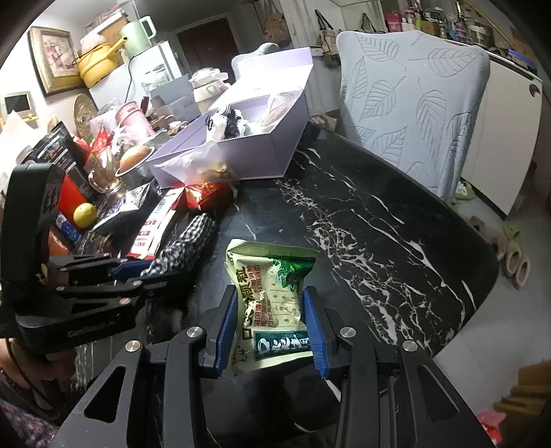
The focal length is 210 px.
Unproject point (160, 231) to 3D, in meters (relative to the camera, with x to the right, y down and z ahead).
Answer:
(-0.133, -0.005, 0.229)

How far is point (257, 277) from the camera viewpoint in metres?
0.11

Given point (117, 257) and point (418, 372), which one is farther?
point (117, 257)

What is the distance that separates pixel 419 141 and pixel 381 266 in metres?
0.38

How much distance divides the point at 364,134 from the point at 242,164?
40.0 centimetres

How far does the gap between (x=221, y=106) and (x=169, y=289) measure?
15.99 inches

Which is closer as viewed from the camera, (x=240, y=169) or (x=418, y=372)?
(x=418, y=372)

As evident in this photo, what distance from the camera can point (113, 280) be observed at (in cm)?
14.9

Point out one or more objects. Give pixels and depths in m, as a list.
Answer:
- green-and-cream snack pouch (272, 296): 0.109 m

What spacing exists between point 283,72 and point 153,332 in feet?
1.93

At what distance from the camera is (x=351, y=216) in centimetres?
18.0

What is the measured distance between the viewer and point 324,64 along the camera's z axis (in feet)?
4.99

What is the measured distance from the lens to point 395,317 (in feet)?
0.38

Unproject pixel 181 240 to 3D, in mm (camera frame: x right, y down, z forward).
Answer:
(-82, 4, 181)

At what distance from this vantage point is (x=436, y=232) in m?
0.14

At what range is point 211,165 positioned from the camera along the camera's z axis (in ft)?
0.72

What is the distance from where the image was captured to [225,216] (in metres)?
0.23

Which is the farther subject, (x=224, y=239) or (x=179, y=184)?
(x=179, y=184)
